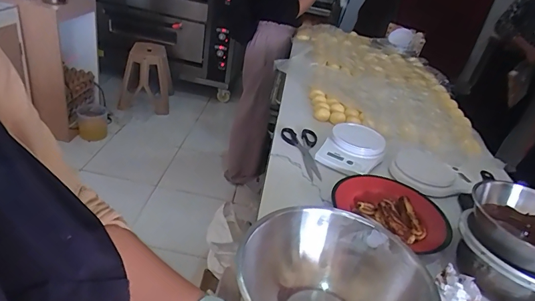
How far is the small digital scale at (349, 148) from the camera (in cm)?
89.6
